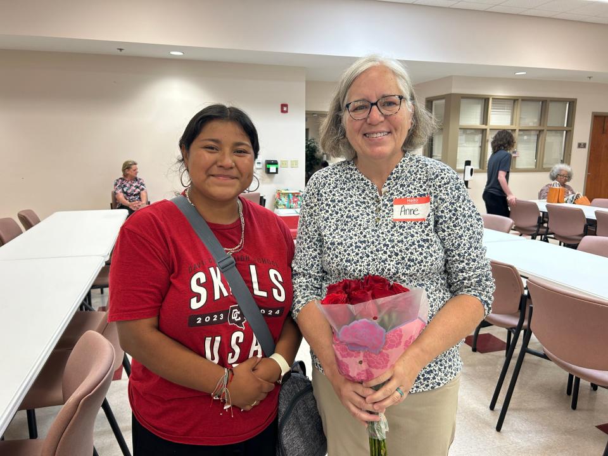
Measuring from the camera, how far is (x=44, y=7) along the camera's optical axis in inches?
189

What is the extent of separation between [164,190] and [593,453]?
20.0 feet

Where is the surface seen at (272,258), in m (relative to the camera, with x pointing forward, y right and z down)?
(1.19, -0.10, 0.09)

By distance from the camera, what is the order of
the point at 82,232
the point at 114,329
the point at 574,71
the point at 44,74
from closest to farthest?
the point at 114,329 < the point at 82,232 < the point at 44,74 < the point at 574,71

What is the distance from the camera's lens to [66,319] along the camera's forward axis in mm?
1669

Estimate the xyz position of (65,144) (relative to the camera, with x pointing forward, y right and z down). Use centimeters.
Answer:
(591, -363, -128)

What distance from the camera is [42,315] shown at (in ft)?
5.53

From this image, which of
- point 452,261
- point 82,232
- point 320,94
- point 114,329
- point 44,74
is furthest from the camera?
point 320,94

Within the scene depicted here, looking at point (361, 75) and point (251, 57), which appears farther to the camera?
point (251, 57)

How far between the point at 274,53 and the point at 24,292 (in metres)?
4.86

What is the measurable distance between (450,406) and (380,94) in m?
0.93

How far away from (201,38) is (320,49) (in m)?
1.72

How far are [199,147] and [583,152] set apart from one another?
33.9 ft

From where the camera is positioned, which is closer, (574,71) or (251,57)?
(251,57)

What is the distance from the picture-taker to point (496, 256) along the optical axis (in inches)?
112

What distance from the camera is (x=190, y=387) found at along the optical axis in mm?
1041

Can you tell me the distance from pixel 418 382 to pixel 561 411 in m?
1.92

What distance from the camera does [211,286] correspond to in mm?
1050

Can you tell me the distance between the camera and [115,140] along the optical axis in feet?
19.9

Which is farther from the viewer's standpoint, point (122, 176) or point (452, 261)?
point (122, 176)

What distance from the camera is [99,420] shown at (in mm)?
2293

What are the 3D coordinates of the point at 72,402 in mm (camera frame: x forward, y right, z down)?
(1006, -599, 452)

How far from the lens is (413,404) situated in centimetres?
109
